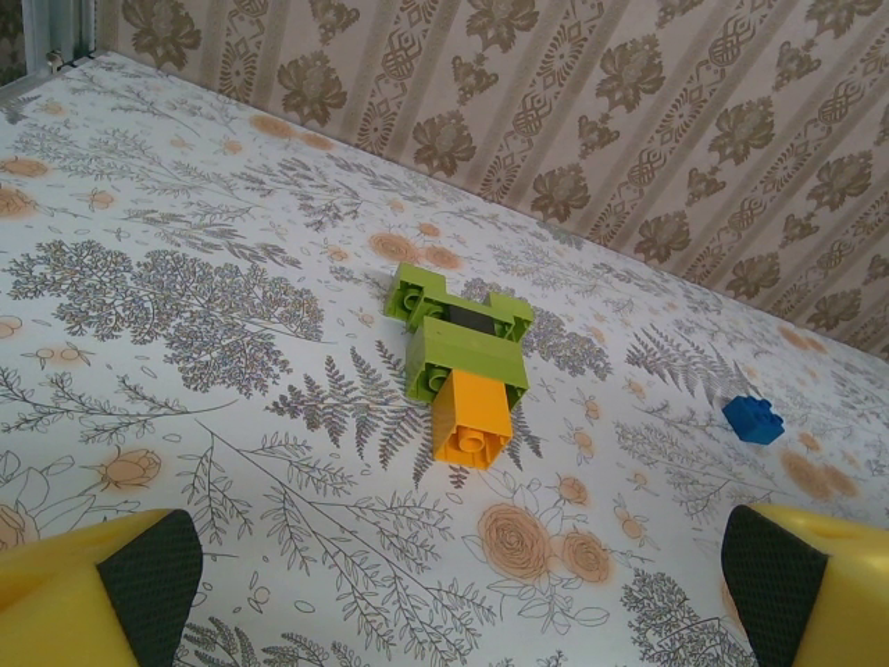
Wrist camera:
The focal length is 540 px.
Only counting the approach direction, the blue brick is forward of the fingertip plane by 28.5 cm.
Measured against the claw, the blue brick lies right.
